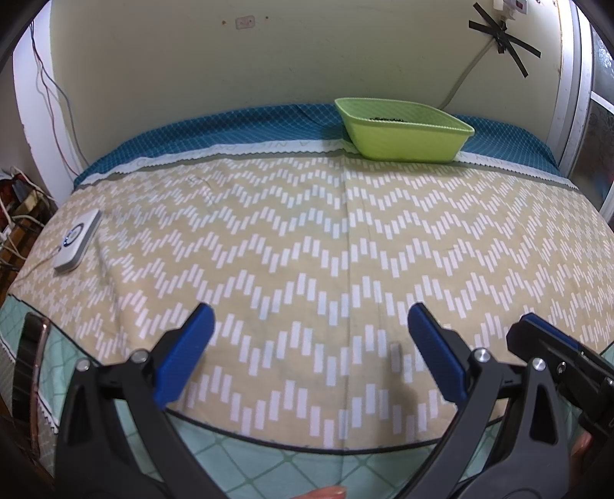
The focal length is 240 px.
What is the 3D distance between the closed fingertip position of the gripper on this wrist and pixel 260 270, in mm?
44

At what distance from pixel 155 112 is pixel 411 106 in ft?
1.65

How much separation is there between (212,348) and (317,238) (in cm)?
10.4

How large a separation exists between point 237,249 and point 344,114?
189mm

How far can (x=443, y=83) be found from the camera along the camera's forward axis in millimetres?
322

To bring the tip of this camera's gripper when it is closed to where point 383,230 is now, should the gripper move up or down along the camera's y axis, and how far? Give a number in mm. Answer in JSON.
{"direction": "up", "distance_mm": 45}

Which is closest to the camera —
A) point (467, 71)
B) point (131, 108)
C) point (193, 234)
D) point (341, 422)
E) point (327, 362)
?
point (341, 422)

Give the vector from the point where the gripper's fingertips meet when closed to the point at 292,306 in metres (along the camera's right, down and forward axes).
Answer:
(-0.010, 0.001, 0.005)

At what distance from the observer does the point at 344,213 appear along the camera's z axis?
0.19m

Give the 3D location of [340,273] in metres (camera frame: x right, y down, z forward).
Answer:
(0.020, 0.018, 0.150)

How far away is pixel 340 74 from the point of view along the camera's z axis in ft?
1.10

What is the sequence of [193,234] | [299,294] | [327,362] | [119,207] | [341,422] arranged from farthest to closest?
[119,207] > [193,234] > [299,294] > [327,362] > [341,422]

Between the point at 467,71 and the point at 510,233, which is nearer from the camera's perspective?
the point at 510,233

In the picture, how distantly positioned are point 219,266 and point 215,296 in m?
0.03

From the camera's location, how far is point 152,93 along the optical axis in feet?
1.08

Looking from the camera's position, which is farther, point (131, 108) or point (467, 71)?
point (131, 108)

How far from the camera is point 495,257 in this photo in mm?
145

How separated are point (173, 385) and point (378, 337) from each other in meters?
0.10

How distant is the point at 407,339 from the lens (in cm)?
11.4

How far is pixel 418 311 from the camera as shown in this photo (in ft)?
0.29

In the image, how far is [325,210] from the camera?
194mm

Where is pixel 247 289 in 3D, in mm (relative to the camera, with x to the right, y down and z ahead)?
(-39, 28, 145)

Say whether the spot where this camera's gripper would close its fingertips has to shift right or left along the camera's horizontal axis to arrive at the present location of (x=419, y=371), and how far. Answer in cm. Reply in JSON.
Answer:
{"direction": "right", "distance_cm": 5.7}

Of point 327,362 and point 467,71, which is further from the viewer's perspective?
point 467,71

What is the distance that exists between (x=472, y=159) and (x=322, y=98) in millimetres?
277

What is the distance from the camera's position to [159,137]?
386 mm

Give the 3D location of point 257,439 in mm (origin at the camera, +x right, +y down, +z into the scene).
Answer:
(-25, 93, 82)
